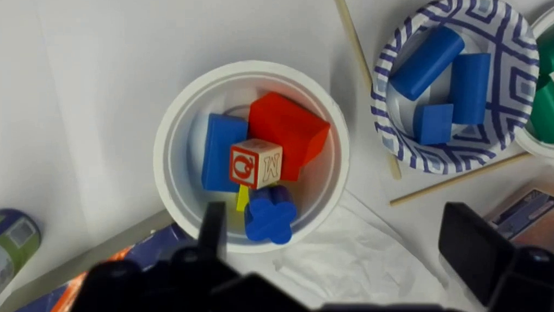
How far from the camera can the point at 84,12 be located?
0.328 meters

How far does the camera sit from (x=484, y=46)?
15.09 inches

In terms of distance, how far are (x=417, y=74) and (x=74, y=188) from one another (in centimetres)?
32.7

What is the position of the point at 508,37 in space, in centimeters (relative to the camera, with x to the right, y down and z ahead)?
(20.1, -10.3, 36.5)

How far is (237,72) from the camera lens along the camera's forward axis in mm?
303

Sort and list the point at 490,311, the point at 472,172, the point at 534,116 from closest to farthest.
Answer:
the point at 490,311 → the point at 534,116 → the point at 472,172

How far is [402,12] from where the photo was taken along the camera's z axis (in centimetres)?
37.2

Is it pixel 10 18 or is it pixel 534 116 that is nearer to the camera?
pixel 10 18

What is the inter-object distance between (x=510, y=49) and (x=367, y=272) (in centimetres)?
24.5

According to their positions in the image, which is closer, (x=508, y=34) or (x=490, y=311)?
(x=490, y=311)

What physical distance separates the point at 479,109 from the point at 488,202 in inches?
4.55

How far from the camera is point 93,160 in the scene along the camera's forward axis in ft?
1.173

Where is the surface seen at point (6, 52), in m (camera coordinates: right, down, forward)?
(-0.225, -0.086, 0.325)

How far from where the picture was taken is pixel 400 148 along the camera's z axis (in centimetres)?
36.4

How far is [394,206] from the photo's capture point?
0.420 metres

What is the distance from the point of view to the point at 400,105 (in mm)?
391

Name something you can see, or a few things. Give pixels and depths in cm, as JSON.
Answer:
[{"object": "blue wedge-like block", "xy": [223, 153], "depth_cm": 33.9}, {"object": "small blue cube", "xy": [434, 123], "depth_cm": 38.3}, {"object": "flower-shaped blue block", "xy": [270, 214], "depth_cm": 30.8}]

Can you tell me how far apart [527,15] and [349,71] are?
17.3cm
